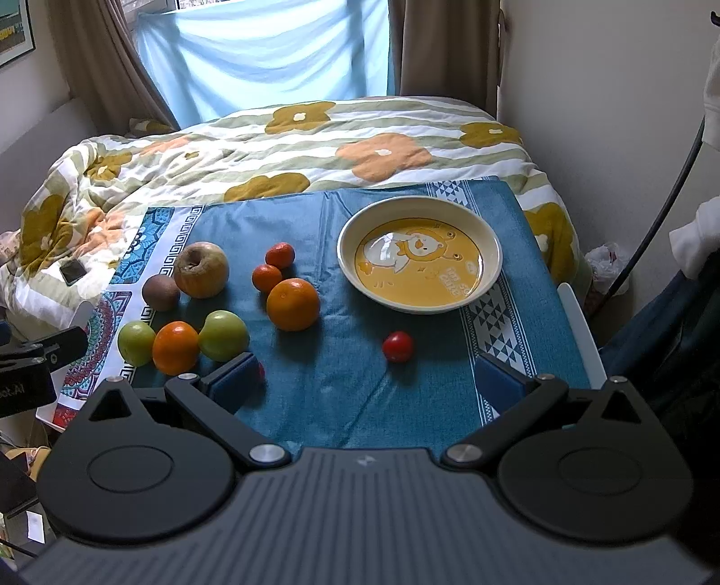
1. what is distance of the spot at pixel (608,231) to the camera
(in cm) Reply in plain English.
From where the picture was taken, the spot at pixel (608,231) is about 80.6 cm away.
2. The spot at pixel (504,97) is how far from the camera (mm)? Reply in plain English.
From the viewpoint of this photo, the spot at pixel (504,97) is 1309 mm away.
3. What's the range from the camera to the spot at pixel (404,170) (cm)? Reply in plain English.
The camera sees the spot at pixel (404,170) at a depth of 93.7 cm.
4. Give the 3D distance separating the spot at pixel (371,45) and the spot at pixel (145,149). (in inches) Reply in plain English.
A string stretched from the spot at pixel (371,45) to the spot at pixel (145,149) would measure 46.4 in.
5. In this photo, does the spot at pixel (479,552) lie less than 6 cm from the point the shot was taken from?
yes
